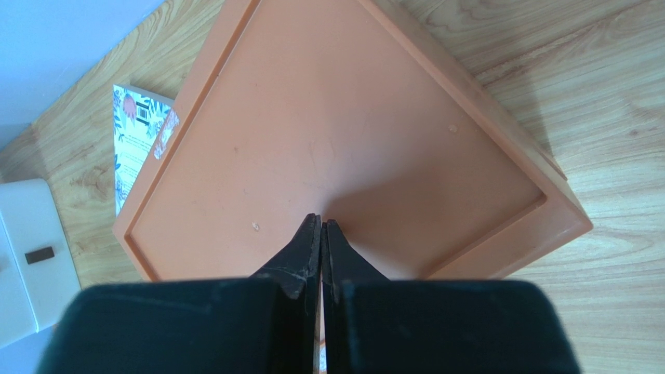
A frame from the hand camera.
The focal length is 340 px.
Between the spot at pixel (74, 203) and the orange box lid located at (351, 140), the one that lies farther from the camera is the spot at pixel (74, 203).
The distance of the spot at pixel (232, 152) from the orange box lid located at (351, 140) is about 6.9 centimeters.
The nearer to the camera, of the spot at pixel (267, 91) and the spot at pixel (42, 44), is the spot at pixel (267, 91).
The spot at pixel (232, 152) lies at roughly 17.4 centimeters from the camera.
Relative to the camera, the spot at pixel (163, 237) sits at a depth of 22.0 centimeters.
From the spot at pixel (74, 203) to the spot at pixel (192, 167) it is 55.2 centimeters.
The spot at pixel (285, 97) appears at a camera distance of 15.1 centimeters.
